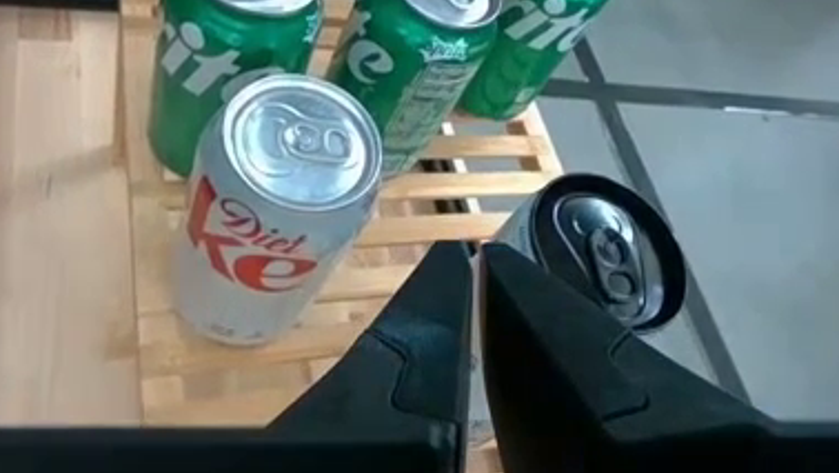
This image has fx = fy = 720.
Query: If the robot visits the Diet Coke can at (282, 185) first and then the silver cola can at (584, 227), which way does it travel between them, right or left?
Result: Right
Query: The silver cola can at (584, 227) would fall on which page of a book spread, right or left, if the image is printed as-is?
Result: Right
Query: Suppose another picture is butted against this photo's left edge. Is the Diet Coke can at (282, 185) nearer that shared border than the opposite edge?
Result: Yes
